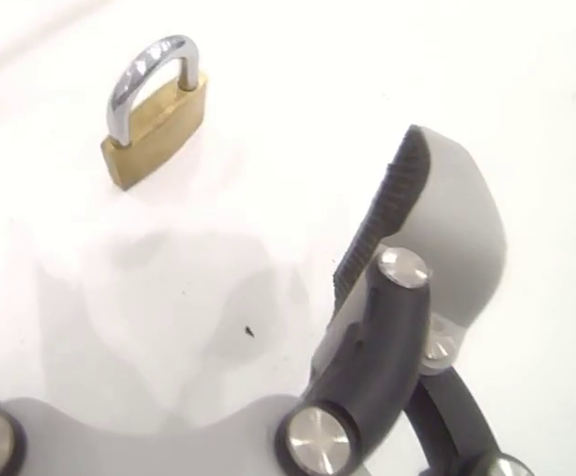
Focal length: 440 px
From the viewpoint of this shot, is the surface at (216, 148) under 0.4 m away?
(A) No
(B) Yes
(B)
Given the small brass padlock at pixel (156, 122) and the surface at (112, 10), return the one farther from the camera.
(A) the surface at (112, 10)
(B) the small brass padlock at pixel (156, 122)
(A)
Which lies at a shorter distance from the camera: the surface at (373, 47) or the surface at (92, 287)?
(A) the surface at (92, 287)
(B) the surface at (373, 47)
(A)
